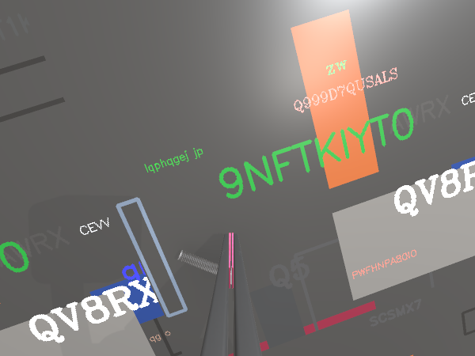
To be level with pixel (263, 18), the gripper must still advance 6.0 centimetres.
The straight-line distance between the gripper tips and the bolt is 2.1 centimetres.
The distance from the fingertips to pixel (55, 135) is 10.6 centimetres.
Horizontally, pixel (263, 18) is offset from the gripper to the right.
